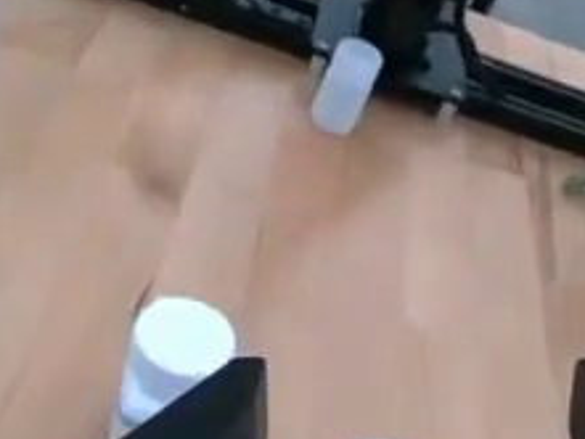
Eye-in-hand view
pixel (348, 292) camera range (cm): 49.9
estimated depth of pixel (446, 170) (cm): 62.3
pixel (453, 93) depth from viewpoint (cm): 66.4
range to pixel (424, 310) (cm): 50.7
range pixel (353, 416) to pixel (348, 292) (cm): 8.8
